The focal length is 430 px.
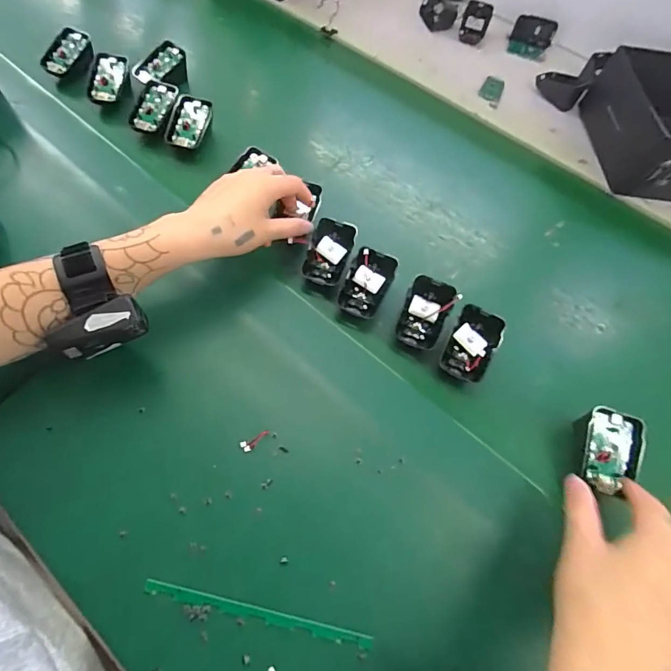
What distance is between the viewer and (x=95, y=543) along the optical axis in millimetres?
322

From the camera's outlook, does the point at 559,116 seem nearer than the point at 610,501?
No

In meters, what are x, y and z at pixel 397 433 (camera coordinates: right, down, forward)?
(0.052, 0.084, 0.380)

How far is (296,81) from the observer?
2.338 feet

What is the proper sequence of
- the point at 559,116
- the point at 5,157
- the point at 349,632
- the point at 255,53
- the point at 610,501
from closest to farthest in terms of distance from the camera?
the point at 349,632
the point at 610,501
the point at 5,157
the point at 559,116
the point at 255,53

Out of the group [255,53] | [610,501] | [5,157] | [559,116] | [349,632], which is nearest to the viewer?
[349,632]

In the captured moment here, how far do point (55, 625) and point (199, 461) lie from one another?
5.98 inches

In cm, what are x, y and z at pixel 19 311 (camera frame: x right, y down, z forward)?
(-24.0, -1.8, 30.7)

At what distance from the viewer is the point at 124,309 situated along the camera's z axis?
0.320 m

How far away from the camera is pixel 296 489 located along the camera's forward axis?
13.89 inches

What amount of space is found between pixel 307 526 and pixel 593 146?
0.624 meters

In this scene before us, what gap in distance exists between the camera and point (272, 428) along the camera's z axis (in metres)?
0.372

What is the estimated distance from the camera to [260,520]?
1.121 ft

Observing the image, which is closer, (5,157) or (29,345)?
(29,345)

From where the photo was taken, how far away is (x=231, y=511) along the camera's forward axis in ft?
1.118

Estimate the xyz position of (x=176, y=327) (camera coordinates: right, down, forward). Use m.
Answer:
(-0.157, -0.008, 0.408)

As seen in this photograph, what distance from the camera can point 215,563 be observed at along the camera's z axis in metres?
0.327

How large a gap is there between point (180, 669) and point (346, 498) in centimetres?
15.9

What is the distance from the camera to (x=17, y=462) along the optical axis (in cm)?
33.5

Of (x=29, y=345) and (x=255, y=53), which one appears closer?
(x=29, y=345)

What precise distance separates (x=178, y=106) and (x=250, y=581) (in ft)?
1.675

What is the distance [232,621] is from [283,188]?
35.6 cm

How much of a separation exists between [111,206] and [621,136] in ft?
2.107
